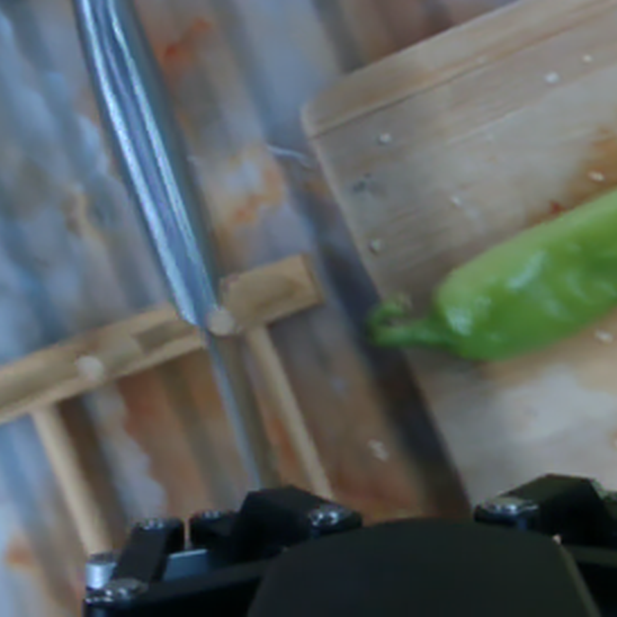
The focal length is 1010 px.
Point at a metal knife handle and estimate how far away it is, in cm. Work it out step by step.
Pixel: (131, 91)
Opposite edges: (150, 239), (205, 220)
Span in the image = √((205 − 150)² + (239 − 220)²) = 58 px
Physical span ≈ 1.8 cm
Distance = focal length × physical span ÷ span in the image = 1010 × 1.8 ÷ 58 = 31.3 cm
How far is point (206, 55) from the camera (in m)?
0.421
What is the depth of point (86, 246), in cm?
42.7
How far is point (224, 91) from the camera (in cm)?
42.1
